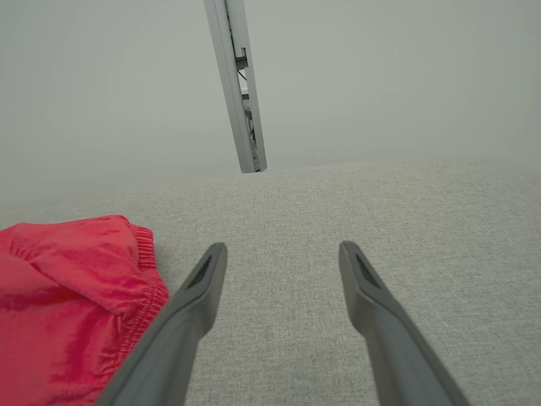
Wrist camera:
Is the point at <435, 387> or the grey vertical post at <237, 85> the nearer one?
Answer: the point at <435, 387>
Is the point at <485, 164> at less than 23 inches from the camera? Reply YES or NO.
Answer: YES
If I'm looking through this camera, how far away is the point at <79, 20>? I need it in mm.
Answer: 568 millimetres
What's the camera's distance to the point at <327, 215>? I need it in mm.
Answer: 271 millimetres
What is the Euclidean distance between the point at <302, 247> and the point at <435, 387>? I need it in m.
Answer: 0.178 metres
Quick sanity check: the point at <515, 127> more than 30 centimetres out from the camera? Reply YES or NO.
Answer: YES
